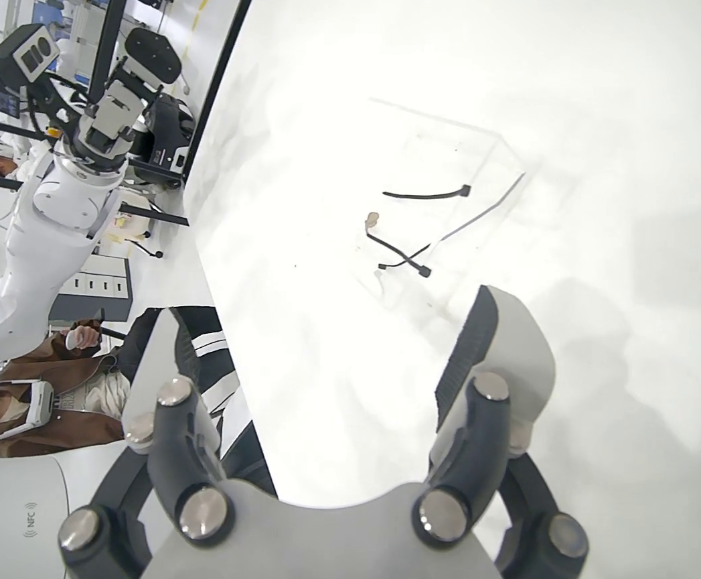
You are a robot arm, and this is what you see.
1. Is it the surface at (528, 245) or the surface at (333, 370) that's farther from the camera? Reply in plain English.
The surface at (333, 370) is deeper.
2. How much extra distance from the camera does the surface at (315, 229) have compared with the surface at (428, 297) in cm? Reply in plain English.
Roughly 8.2 centimetres.
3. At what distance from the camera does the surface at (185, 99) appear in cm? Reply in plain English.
That's 248.7 centimetres.
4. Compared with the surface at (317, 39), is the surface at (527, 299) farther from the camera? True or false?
False.
